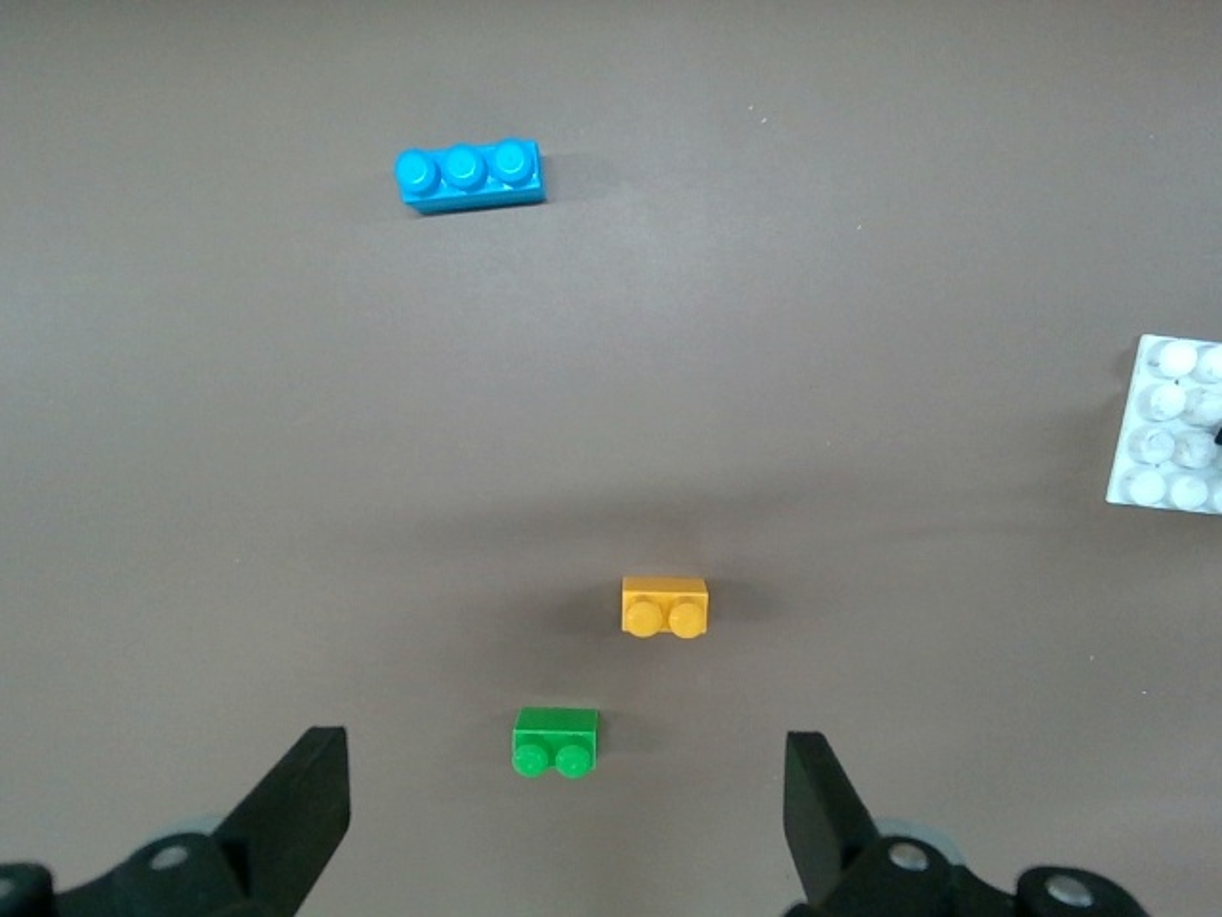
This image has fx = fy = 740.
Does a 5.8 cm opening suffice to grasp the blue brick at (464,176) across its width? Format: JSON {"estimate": true}
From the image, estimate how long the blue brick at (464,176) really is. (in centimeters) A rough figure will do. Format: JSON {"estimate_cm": 9}
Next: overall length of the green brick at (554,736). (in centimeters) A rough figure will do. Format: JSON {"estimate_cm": 6}
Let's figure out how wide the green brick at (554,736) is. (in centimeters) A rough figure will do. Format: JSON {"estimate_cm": 4}
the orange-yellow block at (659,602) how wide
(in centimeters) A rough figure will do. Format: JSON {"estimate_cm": 4}
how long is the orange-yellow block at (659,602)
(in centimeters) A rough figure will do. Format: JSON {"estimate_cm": 6}
